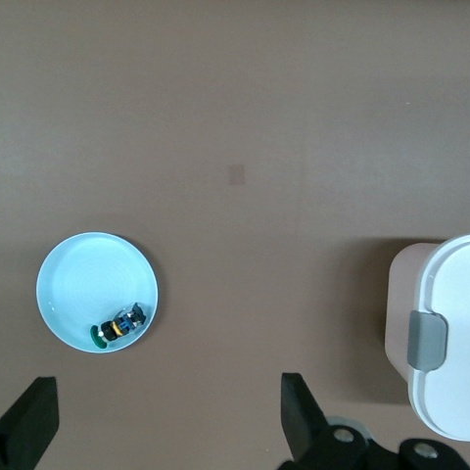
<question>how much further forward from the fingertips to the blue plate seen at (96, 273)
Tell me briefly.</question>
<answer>Approx. 41.6 centimetres.</answer>
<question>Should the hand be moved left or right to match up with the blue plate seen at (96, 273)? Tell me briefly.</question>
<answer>Left, I think.</answer>
